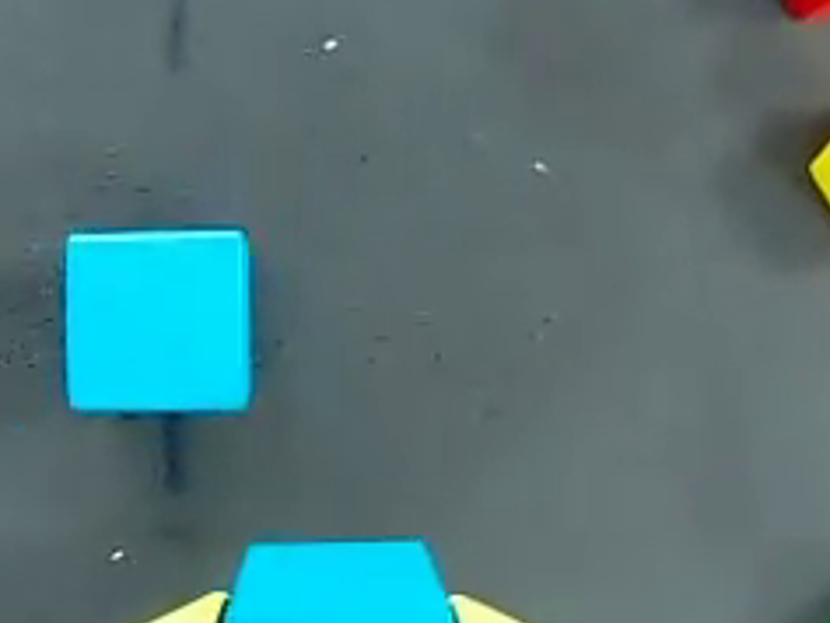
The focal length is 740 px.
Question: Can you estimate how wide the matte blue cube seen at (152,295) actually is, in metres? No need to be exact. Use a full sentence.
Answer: The true width of the matte blue cube seen at (152,295) is 0.03 metres.

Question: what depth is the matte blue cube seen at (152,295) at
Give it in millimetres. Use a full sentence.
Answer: Looking through the camera, the matte blue cube seen at (152,295) is about 119 millimetres away.

